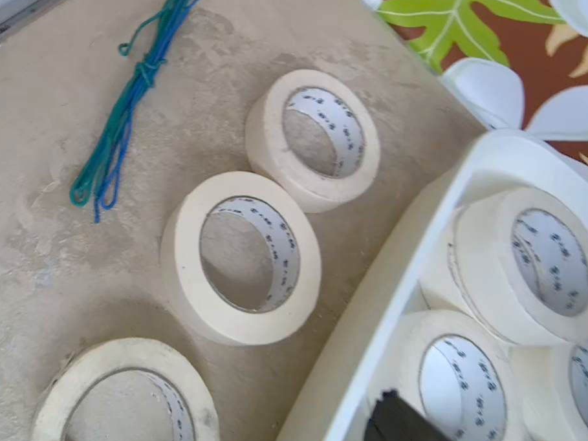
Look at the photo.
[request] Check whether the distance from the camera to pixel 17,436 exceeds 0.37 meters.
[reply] No
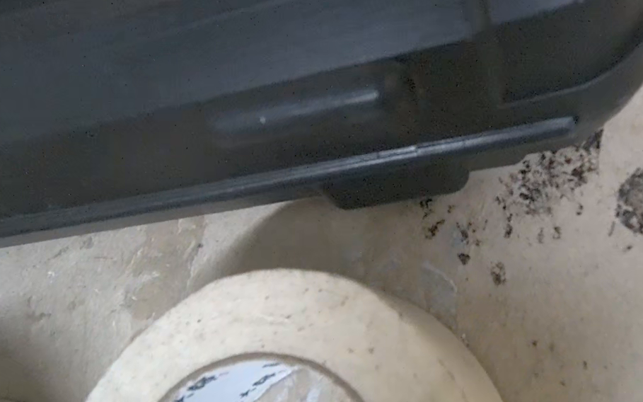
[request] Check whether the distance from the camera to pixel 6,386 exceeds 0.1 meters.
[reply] Yes
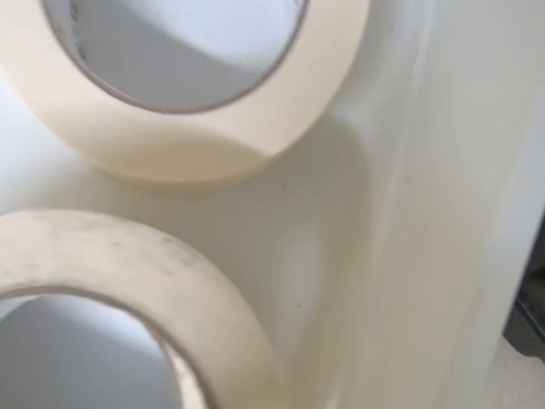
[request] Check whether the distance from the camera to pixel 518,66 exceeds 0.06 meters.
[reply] Yes
